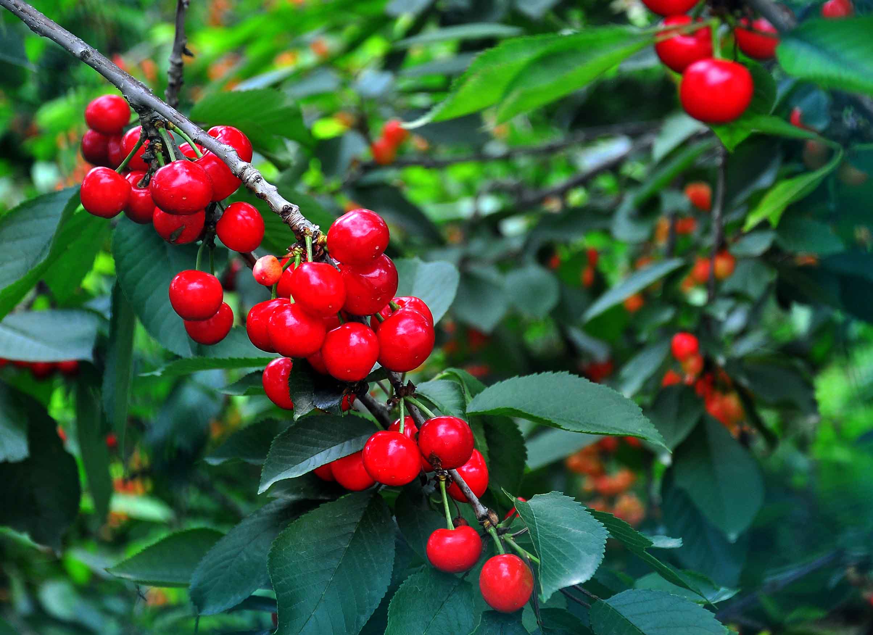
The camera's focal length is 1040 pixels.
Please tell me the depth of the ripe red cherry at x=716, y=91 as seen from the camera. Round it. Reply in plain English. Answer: The camera is 32 cm from the ripe red cherry at x=716, y=91.
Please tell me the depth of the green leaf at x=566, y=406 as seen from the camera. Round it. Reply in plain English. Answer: The camera is 29 cm from the green leaf at x=566, y=406.
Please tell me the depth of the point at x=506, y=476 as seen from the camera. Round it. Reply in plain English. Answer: The camera is 32 cm from the point at x=506, y=476.
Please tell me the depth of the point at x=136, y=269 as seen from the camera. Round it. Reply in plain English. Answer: The camera is 33 cm from the point at x=136, y=269.
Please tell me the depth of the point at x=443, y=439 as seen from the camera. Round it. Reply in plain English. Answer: The camera is 27 cm from the point at x=443, y=439.
